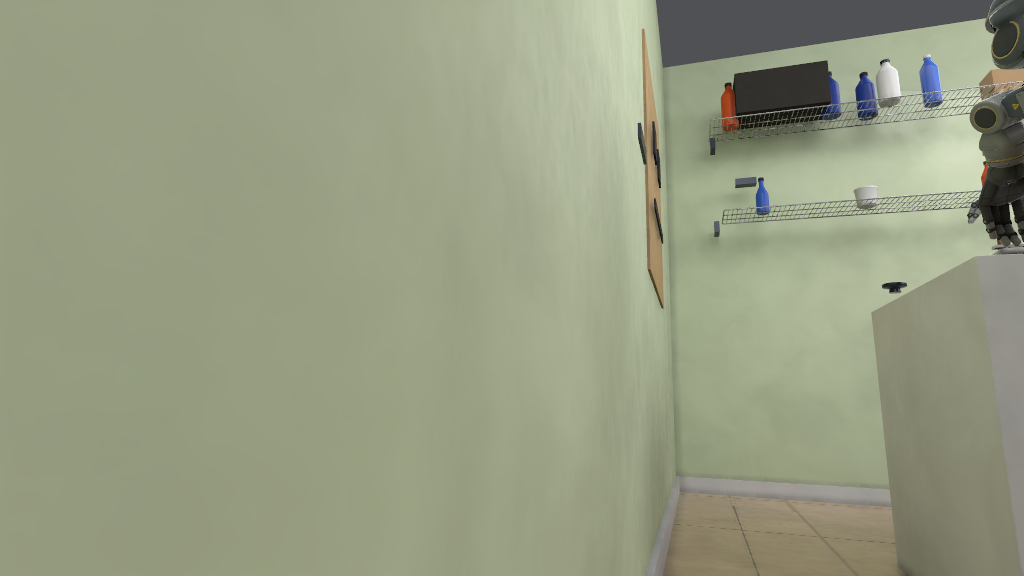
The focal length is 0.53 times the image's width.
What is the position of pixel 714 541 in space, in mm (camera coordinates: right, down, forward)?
(780, 977, 2154)

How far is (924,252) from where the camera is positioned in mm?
3234

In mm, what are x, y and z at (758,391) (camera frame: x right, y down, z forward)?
(1481, 622, 3358)

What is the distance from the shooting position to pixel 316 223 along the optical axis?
219 mm

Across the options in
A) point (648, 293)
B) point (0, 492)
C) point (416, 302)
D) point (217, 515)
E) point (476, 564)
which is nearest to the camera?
point (0, 492)

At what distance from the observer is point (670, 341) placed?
11.235 ft

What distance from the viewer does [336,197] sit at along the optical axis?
0.232 meters

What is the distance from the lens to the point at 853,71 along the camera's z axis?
3.554m

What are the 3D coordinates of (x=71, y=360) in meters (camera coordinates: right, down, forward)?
(-0.103, 0.017, 0.131)

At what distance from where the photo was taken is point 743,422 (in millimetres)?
3350

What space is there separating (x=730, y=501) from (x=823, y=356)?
101.8 centimetres

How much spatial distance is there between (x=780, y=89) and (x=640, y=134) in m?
2.085

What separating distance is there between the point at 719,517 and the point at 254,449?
2.851 m

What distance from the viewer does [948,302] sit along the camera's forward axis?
1416 mm

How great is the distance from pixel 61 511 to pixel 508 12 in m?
0.459

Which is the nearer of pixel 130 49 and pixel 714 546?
pixel 130 49

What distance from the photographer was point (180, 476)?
0.517 feet

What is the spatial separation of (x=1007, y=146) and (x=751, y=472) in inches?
104.35

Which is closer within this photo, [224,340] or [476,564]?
[224,340]

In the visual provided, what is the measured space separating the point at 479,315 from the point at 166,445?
0.241 meters

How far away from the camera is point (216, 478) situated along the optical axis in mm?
169

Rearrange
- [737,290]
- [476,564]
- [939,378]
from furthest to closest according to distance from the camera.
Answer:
[737,290], [939,378], [476,564]

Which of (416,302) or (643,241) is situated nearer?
(416,302)
